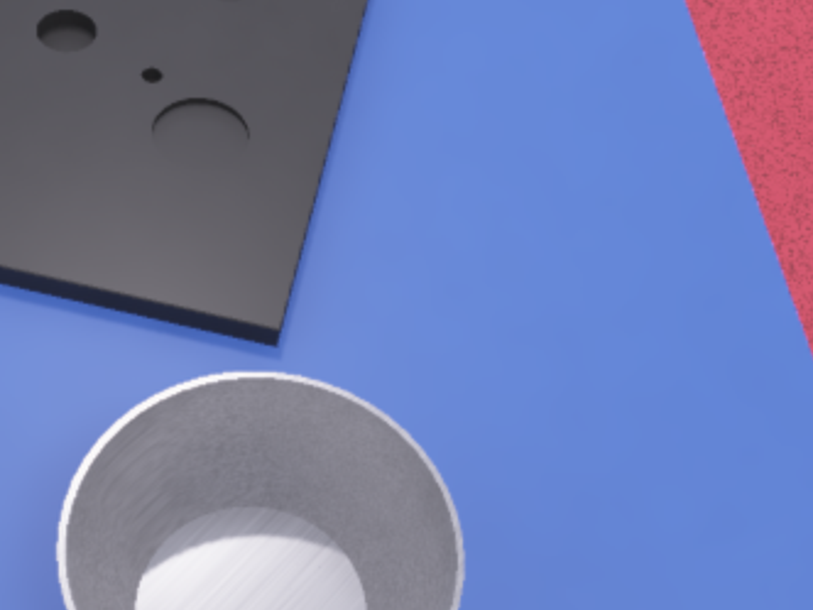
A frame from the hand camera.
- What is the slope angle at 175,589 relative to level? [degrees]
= 0
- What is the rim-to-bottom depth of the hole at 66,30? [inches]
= 0.3
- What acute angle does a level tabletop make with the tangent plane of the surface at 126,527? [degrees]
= 61
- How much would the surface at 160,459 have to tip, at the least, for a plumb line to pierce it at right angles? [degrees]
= 69
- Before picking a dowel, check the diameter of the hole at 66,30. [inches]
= 0.9
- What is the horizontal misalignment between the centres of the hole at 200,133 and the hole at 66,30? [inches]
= 3.0
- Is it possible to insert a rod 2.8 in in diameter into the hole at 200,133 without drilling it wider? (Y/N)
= N
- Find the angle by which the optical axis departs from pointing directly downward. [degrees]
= 37
